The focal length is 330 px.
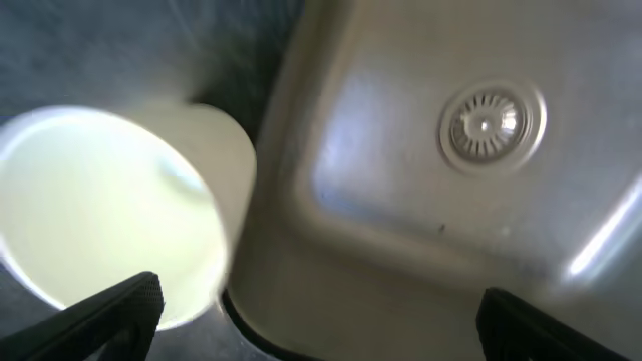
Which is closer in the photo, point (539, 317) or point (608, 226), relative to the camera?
point (539, 317)

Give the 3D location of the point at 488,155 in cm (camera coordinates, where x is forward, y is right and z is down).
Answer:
(19.4, 9.9, -1.7)

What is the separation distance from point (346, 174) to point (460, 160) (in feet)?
0.23

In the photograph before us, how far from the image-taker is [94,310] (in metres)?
0.07

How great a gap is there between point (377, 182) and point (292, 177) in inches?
2.05

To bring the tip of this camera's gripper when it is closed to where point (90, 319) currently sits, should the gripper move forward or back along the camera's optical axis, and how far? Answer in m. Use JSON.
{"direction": "back", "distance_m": 0.029}

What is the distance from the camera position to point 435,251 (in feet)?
0.72

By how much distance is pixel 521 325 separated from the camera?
0.254 ft

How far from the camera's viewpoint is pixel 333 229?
8.07 inches

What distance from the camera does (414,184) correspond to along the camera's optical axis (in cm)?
20.2

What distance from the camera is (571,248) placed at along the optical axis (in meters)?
0.22

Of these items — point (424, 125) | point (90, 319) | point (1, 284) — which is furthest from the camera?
point (1, 284)

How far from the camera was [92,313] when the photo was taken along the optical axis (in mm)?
70

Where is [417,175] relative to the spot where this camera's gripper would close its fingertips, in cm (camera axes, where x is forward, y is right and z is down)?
(10.2, 5.8, -3.4)

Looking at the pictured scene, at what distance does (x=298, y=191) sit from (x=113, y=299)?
129 mm

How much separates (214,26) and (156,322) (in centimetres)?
14.0

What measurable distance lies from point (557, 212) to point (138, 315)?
0.23 meters

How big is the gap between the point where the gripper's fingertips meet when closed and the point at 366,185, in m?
0.11

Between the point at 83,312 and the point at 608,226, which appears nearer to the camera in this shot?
the point at 83,312

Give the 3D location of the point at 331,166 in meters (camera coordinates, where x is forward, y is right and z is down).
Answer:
(0.198, 0.006, -0.011)

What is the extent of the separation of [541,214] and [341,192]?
13.0cm

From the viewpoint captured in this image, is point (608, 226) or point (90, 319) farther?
point (608, 226)

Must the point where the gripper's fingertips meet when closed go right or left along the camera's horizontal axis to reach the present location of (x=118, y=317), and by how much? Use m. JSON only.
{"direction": "left", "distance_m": 0.049}

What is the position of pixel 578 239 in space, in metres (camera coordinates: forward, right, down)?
(0.215, 0.170, 0.036)

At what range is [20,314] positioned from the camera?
0.25m

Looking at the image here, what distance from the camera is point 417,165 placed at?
196mm

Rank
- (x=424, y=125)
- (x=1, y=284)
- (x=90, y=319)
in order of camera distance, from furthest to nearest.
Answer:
(x=1, y=284) > (x=424, y=125) > (x=90, y=319)
